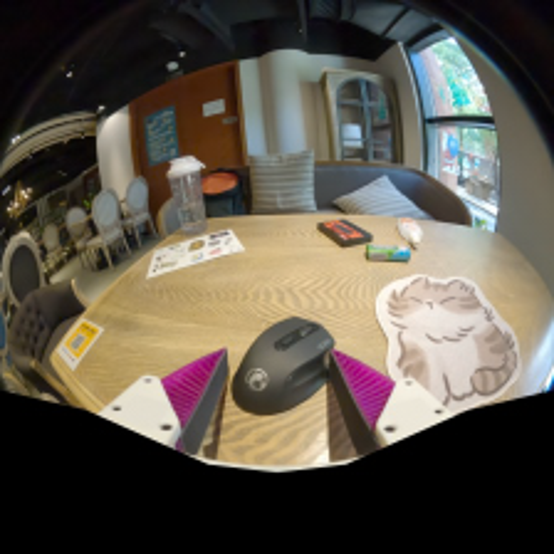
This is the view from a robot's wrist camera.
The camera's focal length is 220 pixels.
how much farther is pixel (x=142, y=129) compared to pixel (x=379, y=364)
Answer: ~205.3 cm
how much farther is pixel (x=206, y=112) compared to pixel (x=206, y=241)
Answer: ~165.4 cm
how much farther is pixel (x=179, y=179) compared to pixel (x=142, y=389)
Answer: ~39.2 cm
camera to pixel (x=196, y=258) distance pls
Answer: ~44.3 cm
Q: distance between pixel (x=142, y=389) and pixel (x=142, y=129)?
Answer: ~378.9 cm
